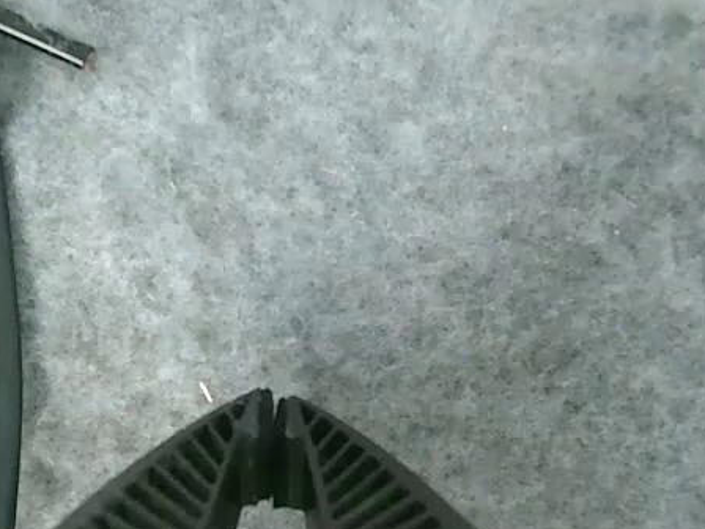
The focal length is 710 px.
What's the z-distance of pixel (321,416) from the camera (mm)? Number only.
117

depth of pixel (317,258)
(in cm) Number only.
14.0

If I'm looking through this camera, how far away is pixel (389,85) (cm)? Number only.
14.6

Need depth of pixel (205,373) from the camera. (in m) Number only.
0.136

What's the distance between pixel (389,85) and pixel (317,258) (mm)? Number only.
38

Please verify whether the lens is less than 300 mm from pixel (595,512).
Yes

